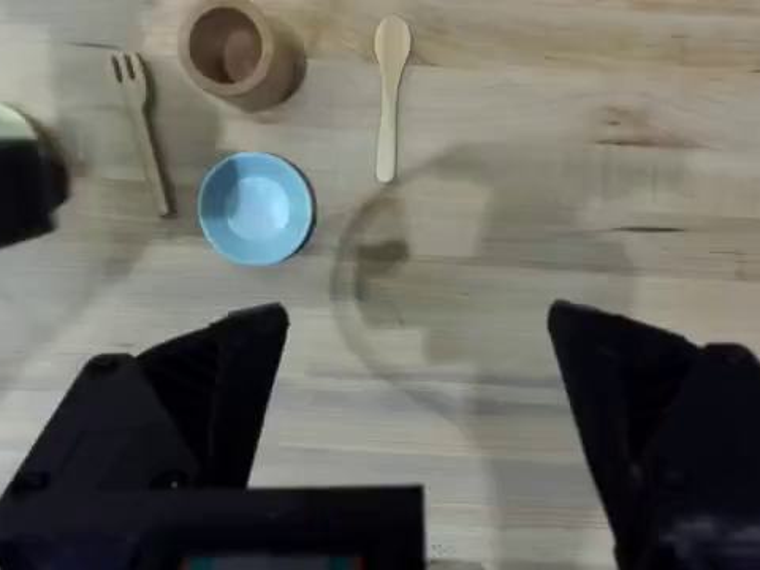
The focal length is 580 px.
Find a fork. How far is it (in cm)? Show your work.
Location: (129, 79)
Edge pixels: (120, 53), (172, 207)
Span in pixels = sqrt((172 - 120)^2 + (207 - 53)^2) = 163 px
Physical span ≈ 11.0 cm
Distance = focal length * physical span / span in pixels = 580 * 11.0 / 163 = 39.1 cm
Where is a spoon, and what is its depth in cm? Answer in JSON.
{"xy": [393, 38], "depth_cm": 39.4}
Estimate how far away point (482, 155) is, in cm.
40.8
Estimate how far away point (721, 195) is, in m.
0.412
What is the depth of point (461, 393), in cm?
43.1
